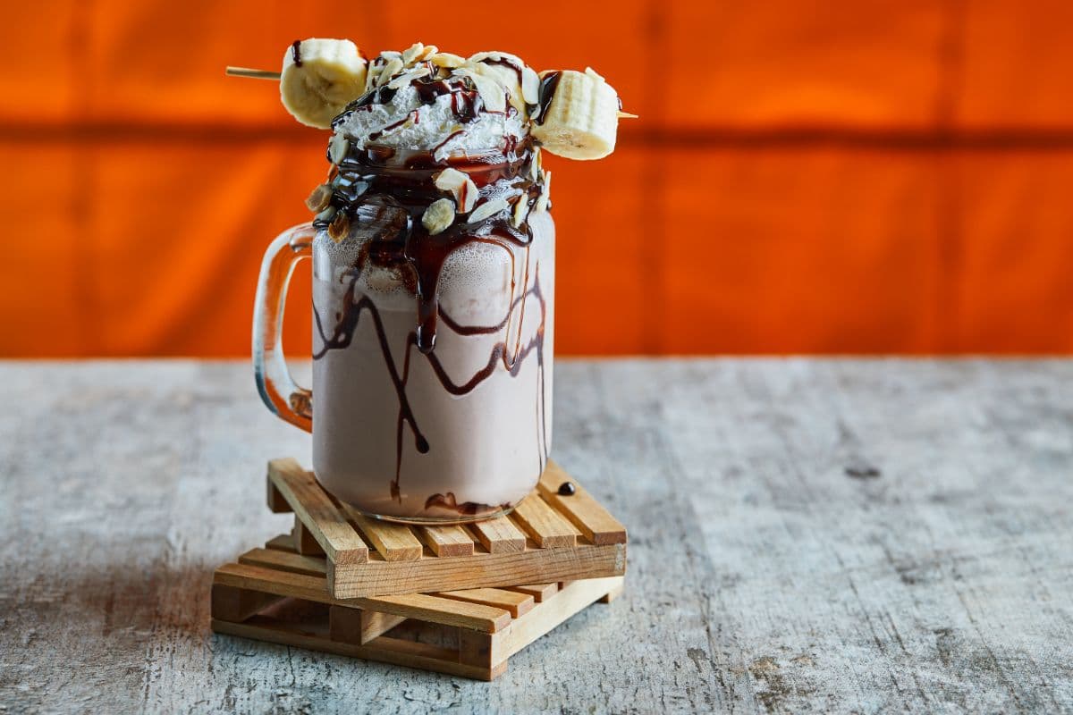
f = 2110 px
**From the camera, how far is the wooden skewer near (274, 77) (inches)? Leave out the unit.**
28.6

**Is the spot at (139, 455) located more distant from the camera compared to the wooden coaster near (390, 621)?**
yes

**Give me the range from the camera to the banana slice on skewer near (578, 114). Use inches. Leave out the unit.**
26.5

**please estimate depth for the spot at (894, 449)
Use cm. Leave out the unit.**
92.6

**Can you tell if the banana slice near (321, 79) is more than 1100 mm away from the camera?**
no

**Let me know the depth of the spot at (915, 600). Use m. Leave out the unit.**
0.749

